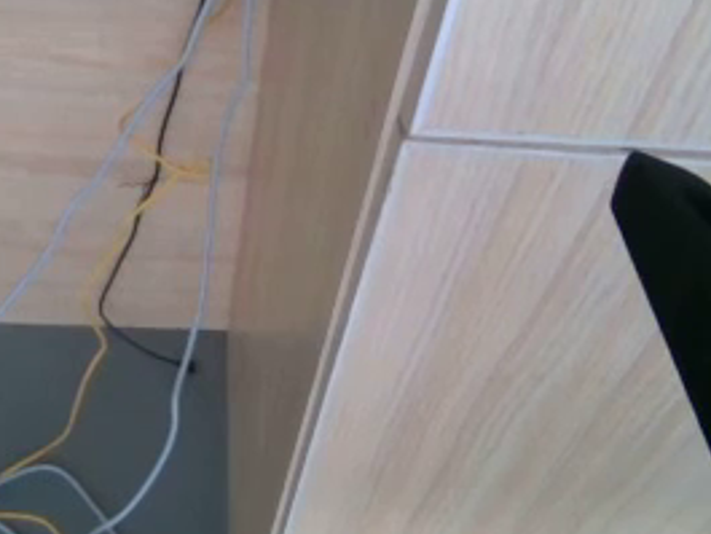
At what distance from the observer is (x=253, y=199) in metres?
0.92

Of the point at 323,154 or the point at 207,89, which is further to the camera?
the point at 207,89

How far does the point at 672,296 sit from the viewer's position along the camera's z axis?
124 millimetres

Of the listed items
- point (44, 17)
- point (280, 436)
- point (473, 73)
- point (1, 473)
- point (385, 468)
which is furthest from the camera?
point (1, 473)

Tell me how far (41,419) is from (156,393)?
0.511 feet

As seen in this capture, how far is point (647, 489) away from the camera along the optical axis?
2.161ft

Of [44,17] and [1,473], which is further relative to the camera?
[1,473]

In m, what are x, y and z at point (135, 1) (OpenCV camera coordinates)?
(-0.217, -0.262, 0.839)

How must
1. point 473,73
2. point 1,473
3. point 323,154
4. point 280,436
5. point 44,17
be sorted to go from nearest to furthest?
point 473,73 < point 323,154 < point 280,436 < point 44,17 < point 1,473

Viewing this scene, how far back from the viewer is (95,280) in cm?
115.2

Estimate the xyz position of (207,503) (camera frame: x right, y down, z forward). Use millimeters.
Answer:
(-187, 298, 1106)

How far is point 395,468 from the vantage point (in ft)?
1.98

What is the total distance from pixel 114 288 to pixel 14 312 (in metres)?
0.16

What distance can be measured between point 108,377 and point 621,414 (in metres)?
0.77

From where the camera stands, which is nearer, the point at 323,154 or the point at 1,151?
the point at 323,154

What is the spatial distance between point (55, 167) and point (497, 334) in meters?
0.67

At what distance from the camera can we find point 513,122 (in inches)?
14.57

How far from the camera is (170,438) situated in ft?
3.74

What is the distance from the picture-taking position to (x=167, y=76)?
35.79 inches

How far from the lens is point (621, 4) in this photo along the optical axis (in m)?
0.33

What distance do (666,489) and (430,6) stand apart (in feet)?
1.50

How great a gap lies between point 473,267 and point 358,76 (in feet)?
0.36

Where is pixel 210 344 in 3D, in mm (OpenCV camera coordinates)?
(-204, 111, 1223)
